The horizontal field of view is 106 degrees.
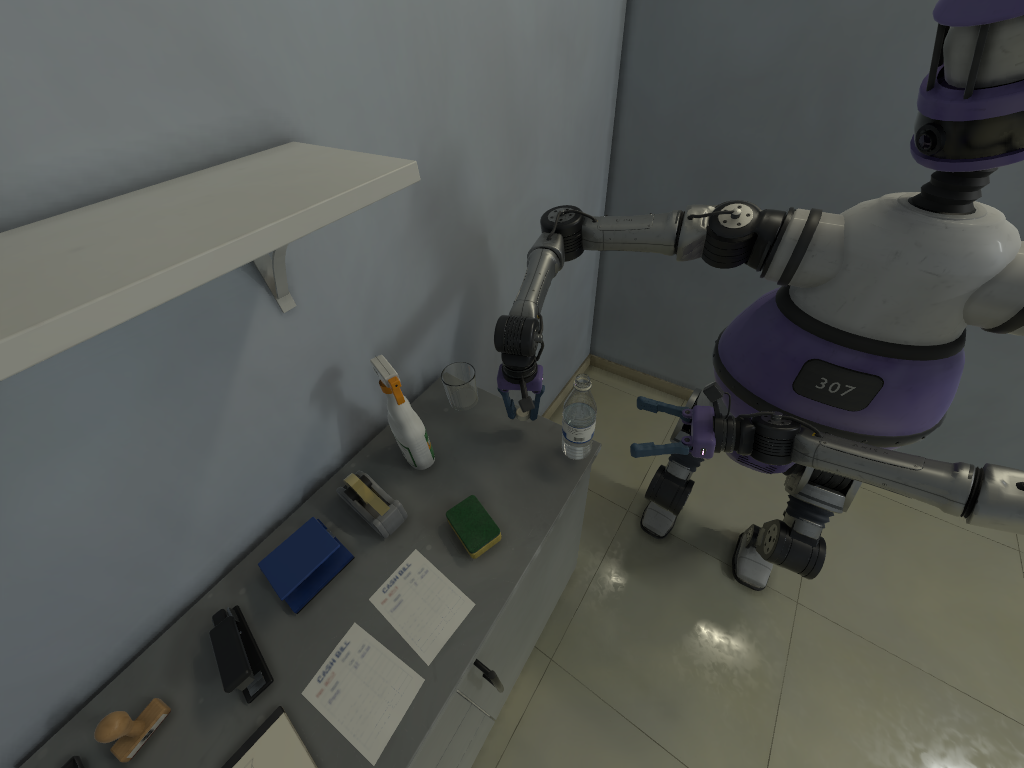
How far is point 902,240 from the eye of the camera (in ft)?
1.848

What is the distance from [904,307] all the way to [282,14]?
0.962 metres

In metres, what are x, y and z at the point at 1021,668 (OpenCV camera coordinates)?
(1.509, 0.842, 1.145)

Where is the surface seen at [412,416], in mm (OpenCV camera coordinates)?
(-190, 62, 736)

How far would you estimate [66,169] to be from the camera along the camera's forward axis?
38.6 centimetres

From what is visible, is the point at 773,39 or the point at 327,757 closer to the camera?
the point at 327,757

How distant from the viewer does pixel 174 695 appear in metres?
0.574

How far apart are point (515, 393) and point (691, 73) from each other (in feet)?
3.783

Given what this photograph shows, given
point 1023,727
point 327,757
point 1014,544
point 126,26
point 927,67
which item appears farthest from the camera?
point 1014,544

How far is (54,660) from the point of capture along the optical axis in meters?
0.531

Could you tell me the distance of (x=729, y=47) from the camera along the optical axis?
1083 millimetres

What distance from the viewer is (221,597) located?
2.186 feet

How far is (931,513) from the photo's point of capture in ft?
4.843

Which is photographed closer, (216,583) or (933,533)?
(216,583)

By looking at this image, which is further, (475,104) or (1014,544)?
(1014,544)

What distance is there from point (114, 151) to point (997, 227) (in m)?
1.097

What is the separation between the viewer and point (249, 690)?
0.565 metres

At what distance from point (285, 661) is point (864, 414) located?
41.66 inches

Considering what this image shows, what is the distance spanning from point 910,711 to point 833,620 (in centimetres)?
24.2

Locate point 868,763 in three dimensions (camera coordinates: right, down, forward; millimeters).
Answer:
(950, 1011, 1030)

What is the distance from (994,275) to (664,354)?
1.315 meters

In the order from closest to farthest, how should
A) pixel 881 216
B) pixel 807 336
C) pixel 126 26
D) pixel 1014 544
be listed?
pixel 126 26
pixel 881 216
pixel 807 336
pixel 1014 544

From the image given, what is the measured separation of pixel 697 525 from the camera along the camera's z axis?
59.09 inches
